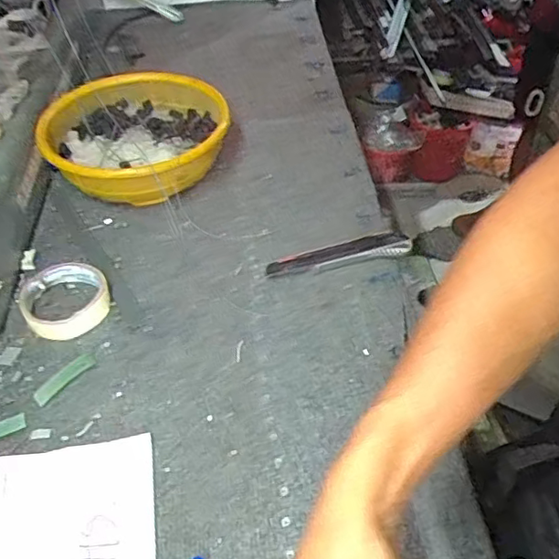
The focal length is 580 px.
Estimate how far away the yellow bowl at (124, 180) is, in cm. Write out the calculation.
Opposite edges: (35, 133), (227, 133)
Real size ~ 23.2 cm
Size in pixels = 227 - 35 = 192 px
Distance = focal length * real size / size in pixels = 580 * 23.2 / 192 = 70.1 cm
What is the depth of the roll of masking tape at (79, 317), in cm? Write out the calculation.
Opposite edges: (16, 301), (110, 301)
Real size ~ 9.3 cm
Size in pixels = 110 - 16 = 94 px
Distance = focal length * real size / size in pixels = 580 * 9.3 / 94 = 57.4 cm
